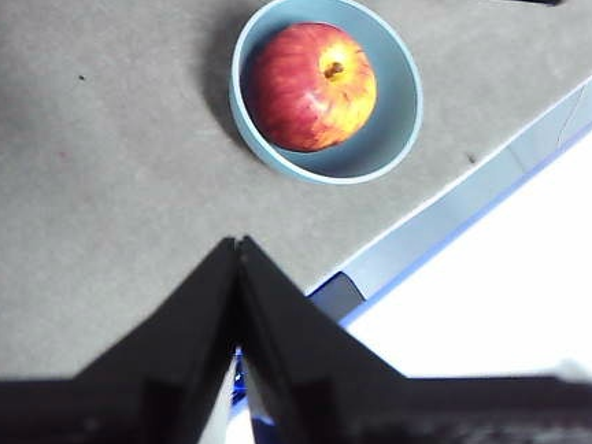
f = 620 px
Across, is the apple at (313, 76) bigger than 0.16 m? Answer: no
the depth at the apple at (313, 76)? Answer: 0.348 m
